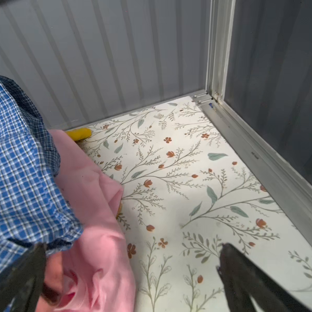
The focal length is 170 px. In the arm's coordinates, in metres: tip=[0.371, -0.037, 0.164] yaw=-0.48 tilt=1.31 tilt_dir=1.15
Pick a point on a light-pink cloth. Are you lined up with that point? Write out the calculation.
Light-pink cloth: pixel (92, 211)
Going straight down, the gripper lands at: (162, 306)
Error right in the image ≈ -0.068 m
Error up in the image ≈ 0.079 m
Image right, in the arm's axes = (cos(yaw), sin(yaw)) = (cos(-0.48), sin(-0.48)) = (0.887, -0.462)
Image up, in the arm's axes = (-sin(yaw), cos(yaw)) = (0.462, 0.887)
Move = error right × image right + error up × image up = -0.068 × (0.887, -0.462) + 0.079 × (0.462, 0.887) = (-0.024, 0.101) m
Goal = tip + move = (0.371, -0.037) + (-0.024, 0.101) = (0.347, 0.064) m
Distance to move = √((-0.024)² + 0.101²) = 0.104 m
Lined up (within 0.02 m)? 0.104 ≥ 0.02, so no
